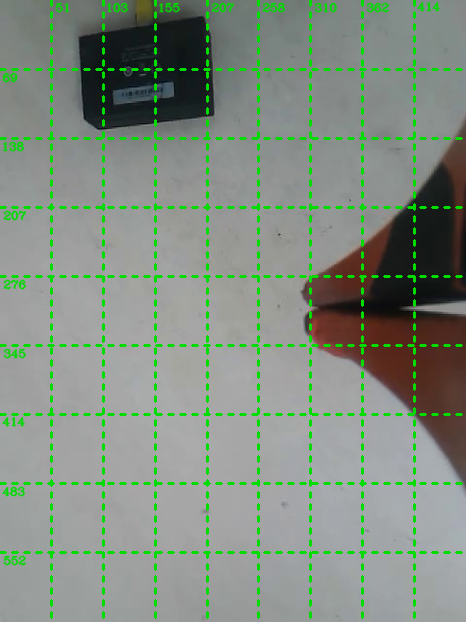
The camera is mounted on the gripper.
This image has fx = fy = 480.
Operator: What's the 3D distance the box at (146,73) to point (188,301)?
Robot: 14.5 cm
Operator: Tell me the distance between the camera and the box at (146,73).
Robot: 29.9 cm
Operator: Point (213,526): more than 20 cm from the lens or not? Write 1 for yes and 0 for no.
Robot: 1
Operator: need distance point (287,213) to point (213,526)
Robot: 21.7 cm
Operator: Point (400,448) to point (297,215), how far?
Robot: 16.2 cm
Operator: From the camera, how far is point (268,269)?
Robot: 31.4 cm
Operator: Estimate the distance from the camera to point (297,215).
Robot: 30.9 cm
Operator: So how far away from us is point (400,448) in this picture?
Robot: 30.6 cm
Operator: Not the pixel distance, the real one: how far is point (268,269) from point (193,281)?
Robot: 5.1 cm
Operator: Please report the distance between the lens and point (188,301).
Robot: 32.5 cm
